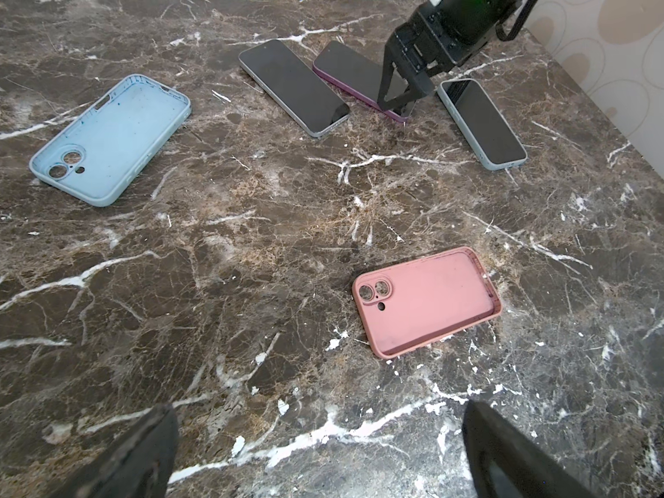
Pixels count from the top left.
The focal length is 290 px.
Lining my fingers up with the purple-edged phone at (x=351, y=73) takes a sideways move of 4.8 cm right.
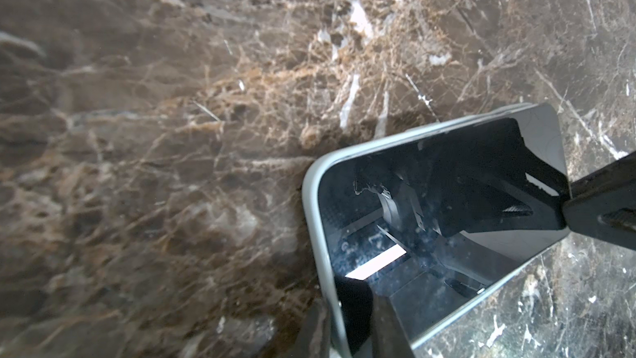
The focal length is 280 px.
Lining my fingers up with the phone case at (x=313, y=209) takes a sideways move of 1.1 cm left.
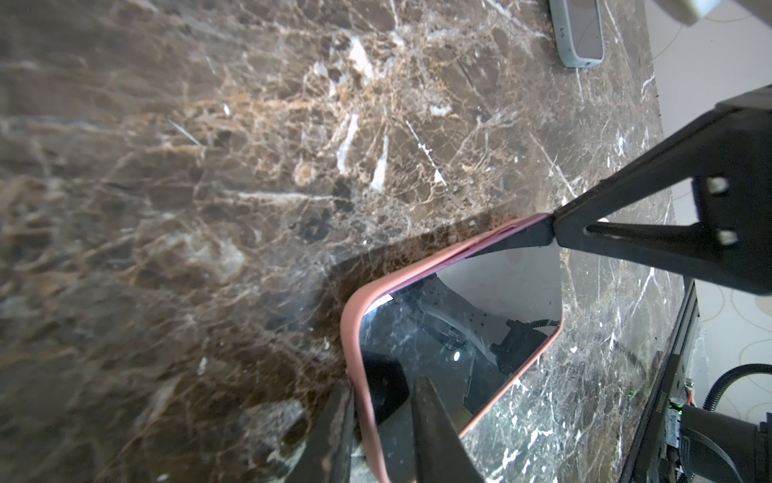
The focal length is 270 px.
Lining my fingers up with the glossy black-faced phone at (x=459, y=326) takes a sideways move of 3.4 cm right.
